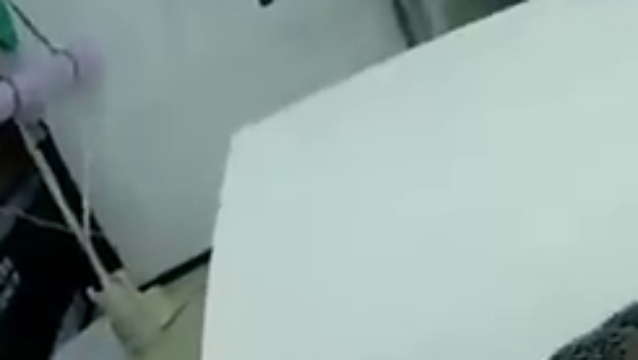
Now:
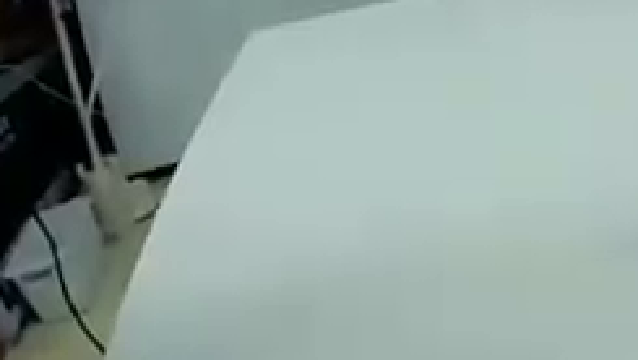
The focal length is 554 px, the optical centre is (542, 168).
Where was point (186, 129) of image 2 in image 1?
[195, 237]
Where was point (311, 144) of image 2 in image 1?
[331, 271]
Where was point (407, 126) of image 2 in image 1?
[425, 229]
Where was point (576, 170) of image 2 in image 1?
[619, 251]
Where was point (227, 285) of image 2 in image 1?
out of view
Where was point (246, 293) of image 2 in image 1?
out of view
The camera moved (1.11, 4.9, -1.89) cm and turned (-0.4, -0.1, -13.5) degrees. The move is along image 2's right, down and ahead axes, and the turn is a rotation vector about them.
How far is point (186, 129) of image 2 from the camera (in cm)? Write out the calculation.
In image 1: (195, 237)
Lens distortion: too large to triangulate
Depth: about 214.4 cm
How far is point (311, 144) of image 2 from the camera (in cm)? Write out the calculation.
In image 1: (331, 271)
Lens distortion: too large to triangulate
Depth: about 37.3 cm
